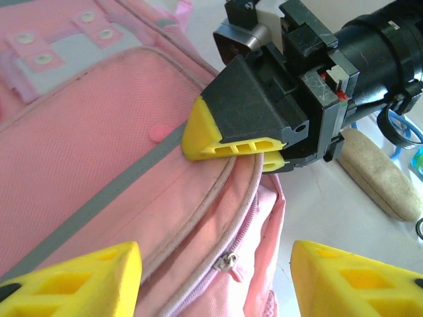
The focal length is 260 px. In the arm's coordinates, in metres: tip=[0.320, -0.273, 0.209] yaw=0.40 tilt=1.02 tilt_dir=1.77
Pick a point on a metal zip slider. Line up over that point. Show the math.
Metal zip slider: pixel (228, 262)
Where the gripper would land: (188, 270)
Gap right in the picture ≈ 0.024 m
Gap up in the picture ≈ 0.006 m
Picture right, in the arm's axes = (cos(yaw), sin(yaw)) = (cos(0.40), sin(0.40)) = (0.921, 0.389)
Picture up, in the arm's axes = (-sin(yaw), cos(yaw)) = (-0.389, 0.921)
Move = gap right × picture right + gap up × picture up = 0.024 × (0.921, 0.389) + 0.006 × (-0.389, 0.921) = (0.020, 0.015) m
Target = tip + move = (0.320, -0.273) + (0.020, 0.015) = (0.340, -0.258) m
Length of the move = √(0.020² + 0.015²) = 0.025 m
Lined up already (within 0.02 m)? 0.025 ≥ 0.02, so no
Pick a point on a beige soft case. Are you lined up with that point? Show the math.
Beige soft case: pixel (380, 172)
Where the gripper would land: (188, 270)
Gap right in the picture ≈ 0.303 m
Gap up in the picture ≈ 0.156 m
Picture right, in the arm's axes = (cos(yaw), sin(yaw)) = (cos(0.40), sin(0.40)) = (0.921, 0.389)
Picture up, in the arm's axes = (-sin(yaw), cos(yaw)) = (-0.389, 0.921)
Move = gap right × picture right + gap up × picture up = 0.303 × (0.921, 0.389) + 0.156 × (-0.389, 0.921) = (0.218, 0.262) m
Target = tip + move = (0.320, -0.273) + (0.218, 0.262) = (0.538, -0.011) m
Length of the move = √(0.218² + 0.262²) = 0.341 m
Lined up (within 0.02 m)? 0.341 ≥ 0.02, so no
